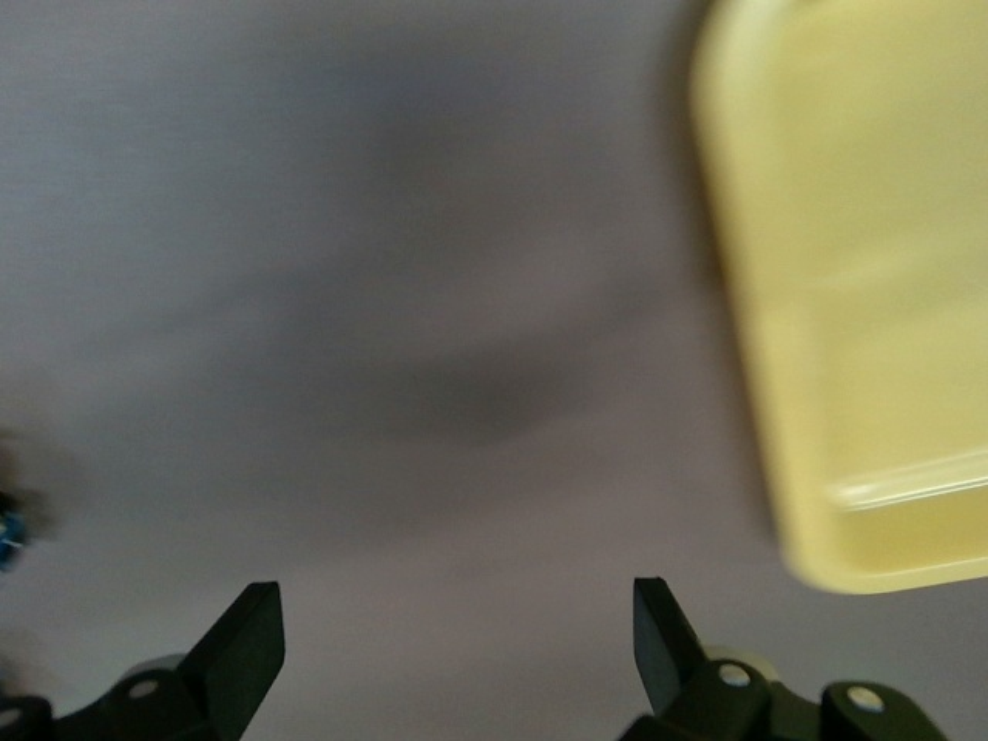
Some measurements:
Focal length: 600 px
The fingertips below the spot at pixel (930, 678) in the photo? No.
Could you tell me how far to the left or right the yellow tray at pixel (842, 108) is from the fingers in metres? I'd say 0.117 meters to the right.
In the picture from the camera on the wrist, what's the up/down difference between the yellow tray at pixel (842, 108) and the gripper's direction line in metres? Approximately 0.138 meters up.
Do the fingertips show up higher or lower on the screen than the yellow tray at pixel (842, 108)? In the photo, the fingertips appear lower than the yellow tray at pixel (842, 108).
